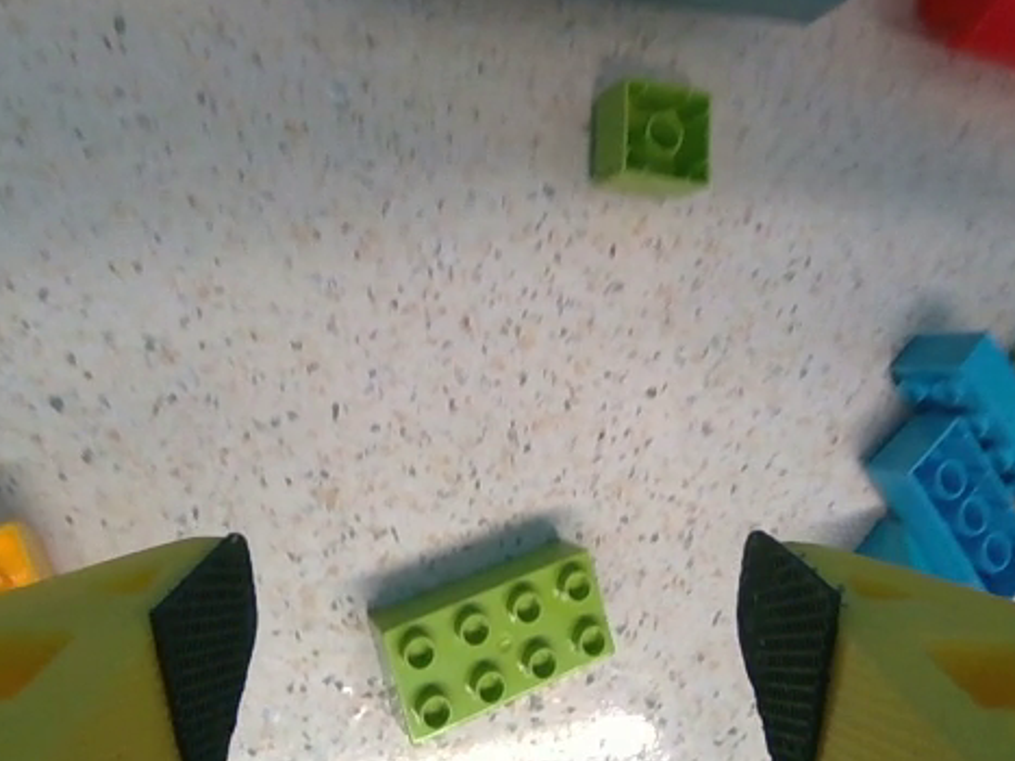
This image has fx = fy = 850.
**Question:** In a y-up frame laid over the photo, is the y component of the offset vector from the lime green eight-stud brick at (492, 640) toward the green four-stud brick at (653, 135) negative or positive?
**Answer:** positive

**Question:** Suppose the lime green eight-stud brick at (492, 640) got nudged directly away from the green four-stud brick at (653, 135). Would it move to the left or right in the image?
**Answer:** left

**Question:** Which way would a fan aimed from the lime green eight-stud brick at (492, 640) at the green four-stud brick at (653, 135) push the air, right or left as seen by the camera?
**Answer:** right

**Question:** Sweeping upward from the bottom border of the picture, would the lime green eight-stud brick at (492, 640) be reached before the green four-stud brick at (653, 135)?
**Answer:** yes

